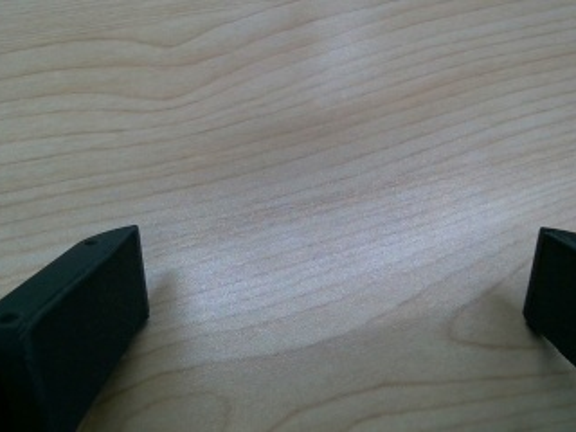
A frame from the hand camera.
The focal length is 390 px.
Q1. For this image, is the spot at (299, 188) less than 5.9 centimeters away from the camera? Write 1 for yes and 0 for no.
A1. 0

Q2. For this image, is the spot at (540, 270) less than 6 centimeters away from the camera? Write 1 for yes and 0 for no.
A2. 0

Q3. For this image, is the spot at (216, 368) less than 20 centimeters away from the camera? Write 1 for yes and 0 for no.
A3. 1

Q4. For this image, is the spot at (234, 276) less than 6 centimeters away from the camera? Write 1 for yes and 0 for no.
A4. 0

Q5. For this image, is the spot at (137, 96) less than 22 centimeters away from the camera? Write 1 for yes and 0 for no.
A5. 1

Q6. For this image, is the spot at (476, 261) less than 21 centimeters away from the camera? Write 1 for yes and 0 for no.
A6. 1

